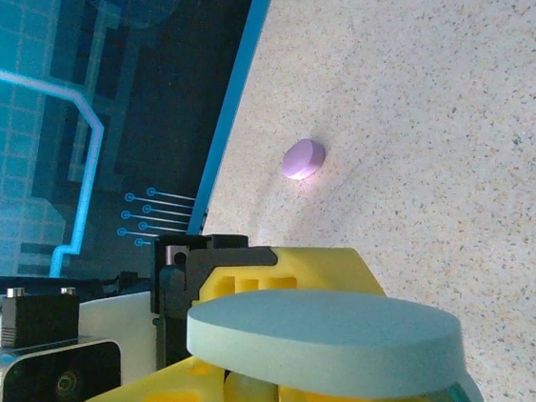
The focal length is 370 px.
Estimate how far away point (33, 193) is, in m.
0.642
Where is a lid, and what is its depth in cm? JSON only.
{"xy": [319, 341], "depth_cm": 6.0}
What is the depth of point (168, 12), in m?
0.632
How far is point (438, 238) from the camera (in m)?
0.333
